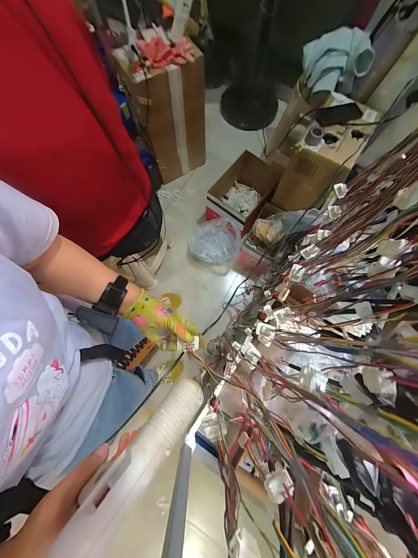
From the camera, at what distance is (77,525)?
16.4 centimetres

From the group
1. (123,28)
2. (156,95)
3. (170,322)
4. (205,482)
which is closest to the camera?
(170,322)

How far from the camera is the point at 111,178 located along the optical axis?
503mm

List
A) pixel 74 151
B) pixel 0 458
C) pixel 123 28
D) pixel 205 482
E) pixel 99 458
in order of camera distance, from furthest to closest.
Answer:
pixel 123 28
pixel 205 482
pixel 74 151
pixel 99 458
pixel 0 458

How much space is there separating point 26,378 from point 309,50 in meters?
1.91

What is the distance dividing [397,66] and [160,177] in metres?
1.18

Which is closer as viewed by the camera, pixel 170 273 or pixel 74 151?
pixel 74 151

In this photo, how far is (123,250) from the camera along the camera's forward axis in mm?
736

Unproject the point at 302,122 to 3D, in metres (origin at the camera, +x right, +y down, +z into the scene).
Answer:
(0.573, -0.956, 1.271)

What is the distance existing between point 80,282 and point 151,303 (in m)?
0.12

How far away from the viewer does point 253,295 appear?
1.20m

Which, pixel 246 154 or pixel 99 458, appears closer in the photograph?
pixel 99 458

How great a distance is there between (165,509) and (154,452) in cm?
112.4

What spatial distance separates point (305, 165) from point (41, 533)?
1.08 metres

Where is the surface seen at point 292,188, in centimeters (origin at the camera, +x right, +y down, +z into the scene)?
(39.2, -42.8, 97.9)

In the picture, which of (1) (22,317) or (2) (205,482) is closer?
(1) (22,317)

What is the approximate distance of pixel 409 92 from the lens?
2.381 ft

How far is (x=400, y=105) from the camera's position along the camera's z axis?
76.6 cm

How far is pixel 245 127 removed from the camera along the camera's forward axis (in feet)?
5.13

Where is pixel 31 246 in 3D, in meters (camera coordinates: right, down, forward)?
(-0.230, -0.042, 0.269)

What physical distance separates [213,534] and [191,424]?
566mm

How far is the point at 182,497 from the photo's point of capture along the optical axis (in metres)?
0.58

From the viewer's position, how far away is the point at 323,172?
2.681ft
